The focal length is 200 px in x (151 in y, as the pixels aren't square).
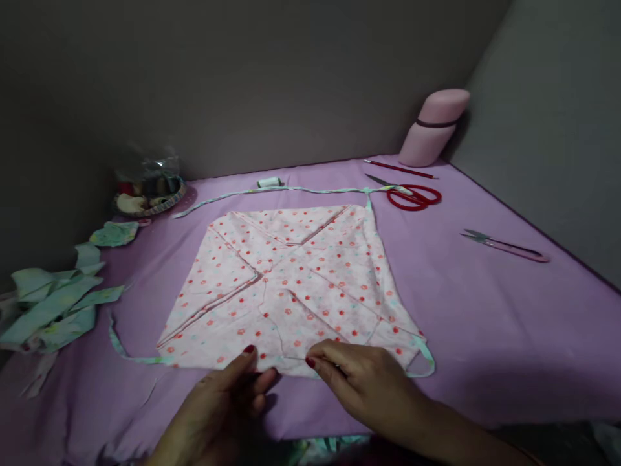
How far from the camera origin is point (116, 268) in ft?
1.041

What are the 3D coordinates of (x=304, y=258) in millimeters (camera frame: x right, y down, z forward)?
(-11, 54, 322)

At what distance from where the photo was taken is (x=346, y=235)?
348 millimetres

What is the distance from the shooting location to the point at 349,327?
0.847 ft

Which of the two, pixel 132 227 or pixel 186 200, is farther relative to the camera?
pixel 186 200

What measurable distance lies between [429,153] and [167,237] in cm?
59.2

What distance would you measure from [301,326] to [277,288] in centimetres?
7.2

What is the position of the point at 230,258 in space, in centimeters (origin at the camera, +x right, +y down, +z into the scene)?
(-13.7, 5.9, 32.8)

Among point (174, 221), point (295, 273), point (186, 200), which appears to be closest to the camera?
point (295, 273)

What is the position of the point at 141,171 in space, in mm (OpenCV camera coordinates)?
(-398, -193, 428)

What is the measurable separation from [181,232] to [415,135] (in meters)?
0.545

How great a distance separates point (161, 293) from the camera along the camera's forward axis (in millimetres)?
287

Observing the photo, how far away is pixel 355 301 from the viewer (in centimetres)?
28.0

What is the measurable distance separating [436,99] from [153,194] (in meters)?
0.621

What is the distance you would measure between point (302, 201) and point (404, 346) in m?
0.342

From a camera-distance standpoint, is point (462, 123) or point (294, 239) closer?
point (294, 239)

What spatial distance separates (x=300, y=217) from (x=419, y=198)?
0.232m

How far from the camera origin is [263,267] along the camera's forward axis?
0.312 meters

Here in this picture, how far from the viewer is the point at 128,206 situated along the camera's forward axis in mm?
376

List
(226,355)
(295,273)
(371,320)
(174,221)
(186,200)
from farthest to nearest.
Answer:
(186,200) > (174,221) > (295,273) > (371,320) > (226,355)

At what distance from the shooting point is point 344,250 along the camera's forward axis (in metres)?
0.329

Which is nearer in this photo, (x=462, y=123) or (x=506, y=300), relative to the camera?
(x=506, y=300)

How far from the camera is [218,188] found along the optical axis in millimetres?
478
